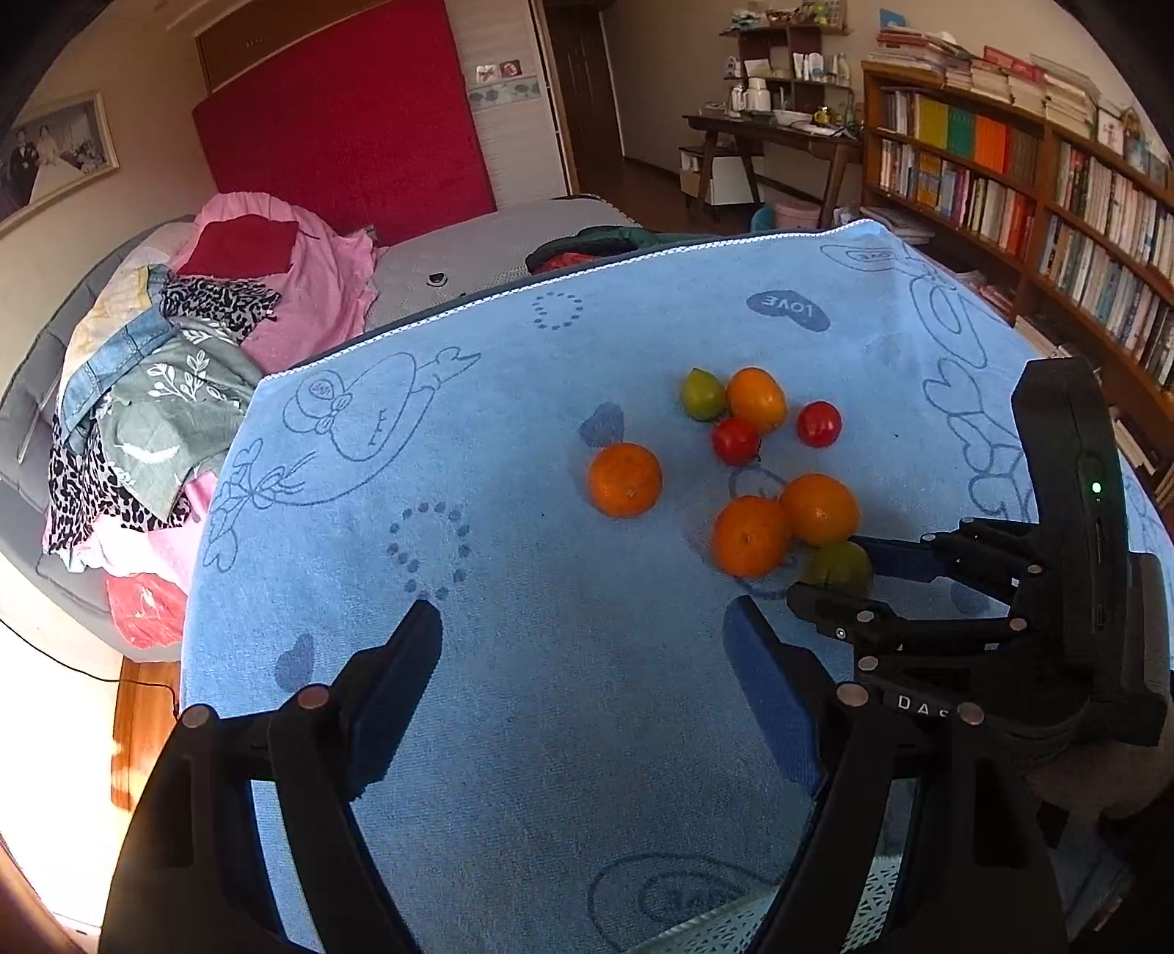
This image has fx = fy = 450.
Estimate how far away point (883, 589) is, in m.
0.193
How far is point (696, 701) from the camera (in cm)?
17.8
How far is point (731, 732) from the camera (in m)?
0.167
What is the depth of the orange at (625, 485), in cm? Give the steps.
Real size ≈ 3.8 cm
Edge pixels: (625, 443), (625, 517)
Apparent size = 517 - 443 = 74 px
Depth = focal length · real size / apparent size = 450 · 3.8 / 74 = 23.1 cm
